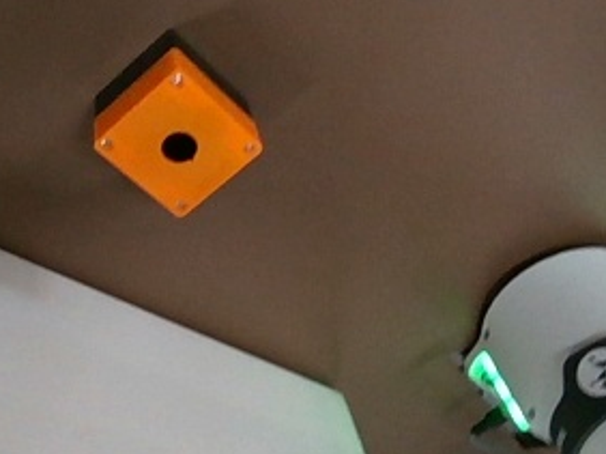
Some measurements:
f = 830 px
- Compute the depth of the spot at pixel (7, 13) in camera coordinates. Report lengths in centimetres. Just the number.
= 49.0
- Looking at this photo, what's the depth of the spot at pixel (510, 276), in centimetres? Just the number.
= 70.2
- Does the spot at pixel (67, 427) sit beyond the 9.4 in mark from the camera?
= Yes
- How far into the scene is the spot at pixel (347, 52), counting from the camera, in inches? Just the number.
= 21.8
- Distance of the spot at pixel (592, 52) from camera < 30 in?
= Yes
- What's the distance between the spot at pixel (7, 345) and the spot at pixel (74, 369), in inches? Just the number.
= 1.9
